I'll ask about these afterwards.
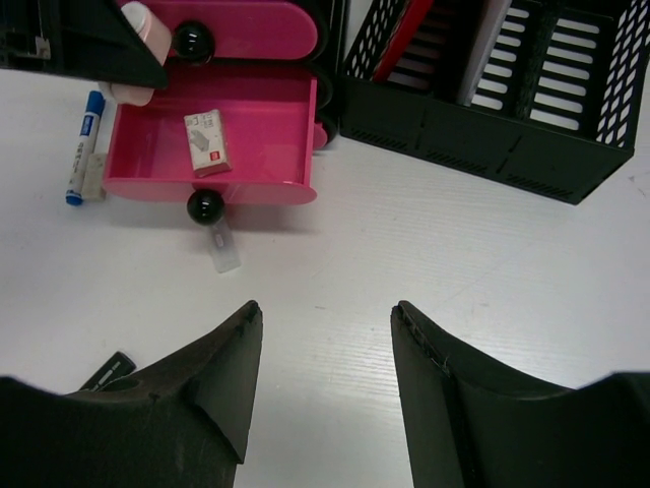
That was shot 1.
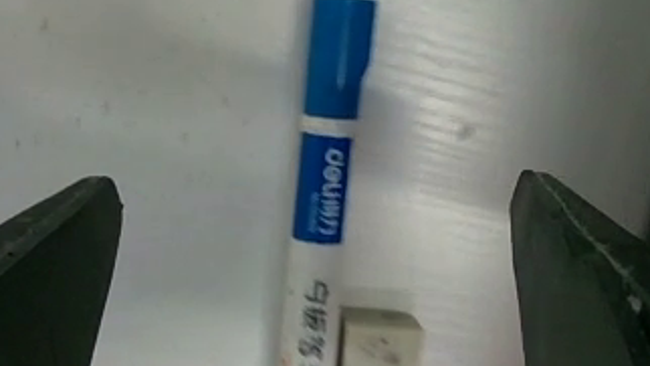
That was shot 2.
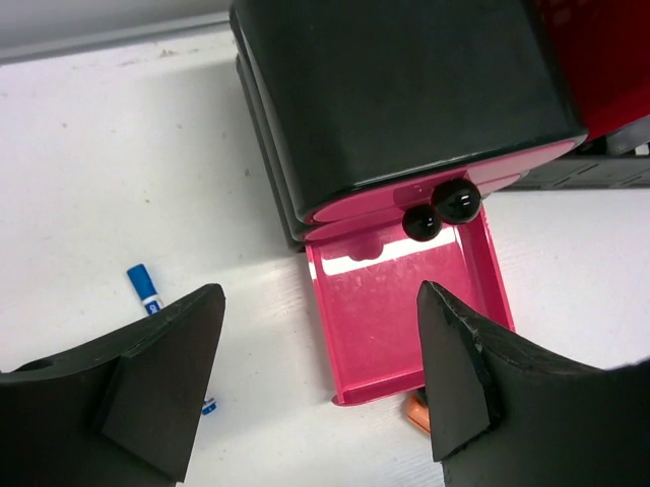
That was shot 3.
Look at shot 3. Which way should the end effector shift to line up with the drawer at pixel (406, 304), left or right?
right
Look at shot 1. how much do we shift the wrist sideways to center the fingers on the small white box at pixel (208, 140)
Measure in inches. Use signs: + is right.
-3.9
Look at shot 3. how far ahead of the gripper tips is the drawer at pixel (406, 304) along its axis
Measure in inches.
4.5
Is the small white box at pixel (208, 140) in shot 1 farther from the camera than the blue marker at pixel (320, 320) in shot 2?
Yes
